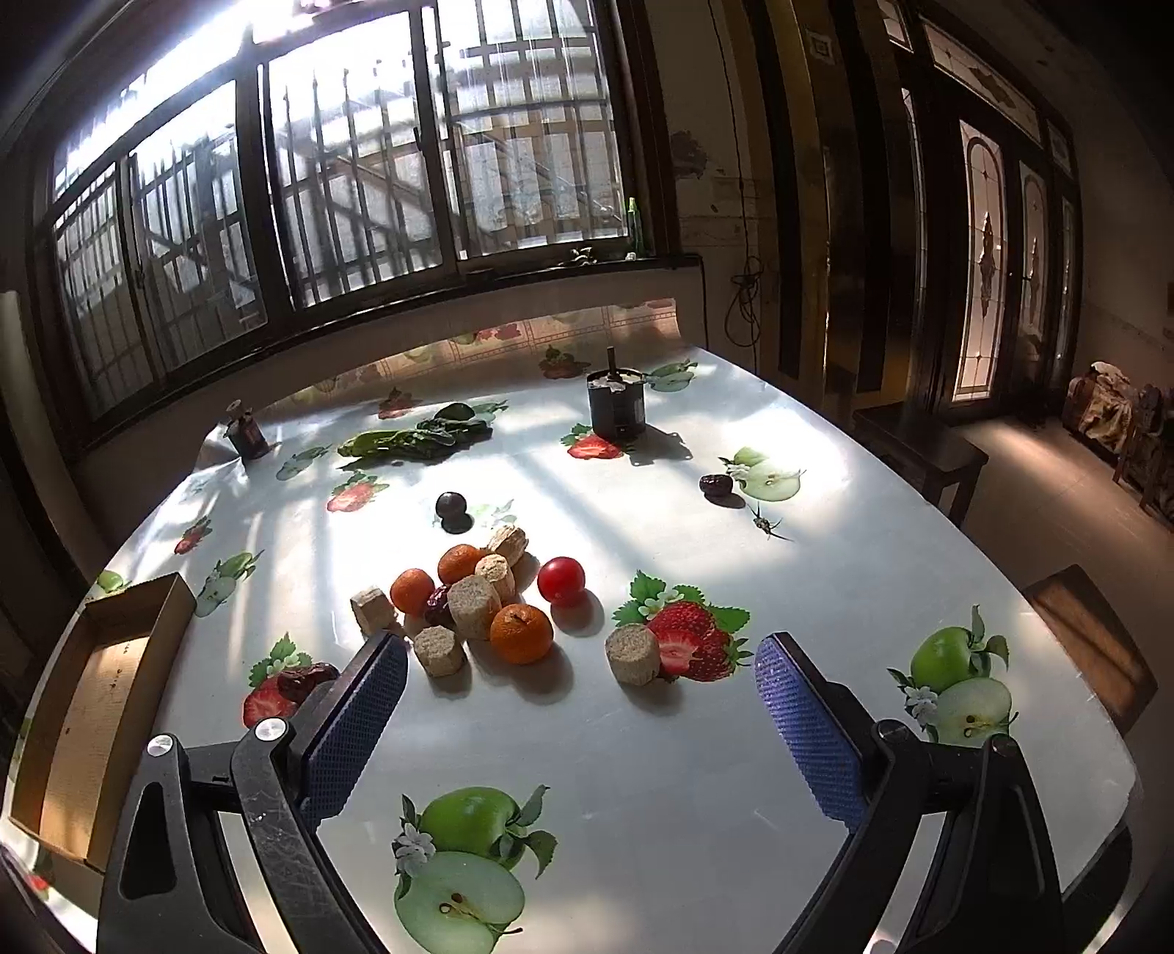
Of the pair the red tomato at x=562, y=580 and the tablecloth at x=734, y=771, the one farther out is the red tomato.
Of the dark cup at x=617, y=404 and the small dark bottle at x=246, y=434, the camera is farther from the small dark bottle.
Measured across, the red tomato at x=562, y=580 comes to 1 inch.
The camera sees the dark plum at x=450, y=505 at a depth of 14 inches.
